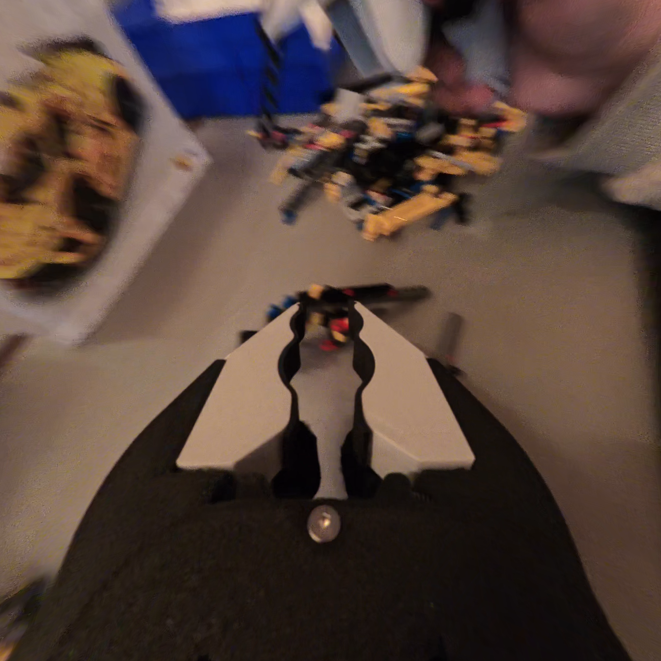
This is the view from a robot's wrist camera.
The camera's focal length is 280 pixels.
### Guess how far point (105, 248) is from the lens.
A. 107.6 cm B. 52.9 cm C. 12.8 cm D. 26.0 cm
D

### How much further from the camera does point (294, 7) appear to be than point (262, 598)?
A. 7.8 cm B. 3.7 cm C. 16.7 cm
A

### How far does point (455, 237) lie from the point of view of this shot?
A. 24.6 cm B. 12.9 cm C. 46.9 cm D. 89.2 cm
A

